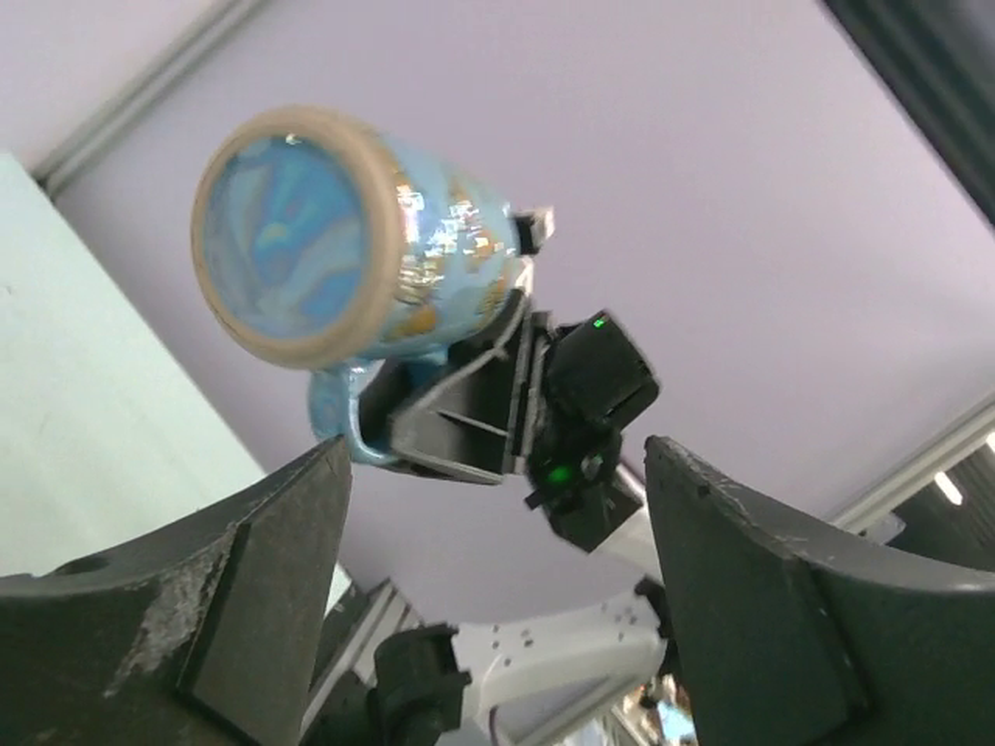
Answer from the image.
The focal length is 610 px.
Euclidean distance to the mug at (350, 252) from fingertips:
0.085 metres.
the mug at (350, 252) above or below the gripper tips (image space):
Above.
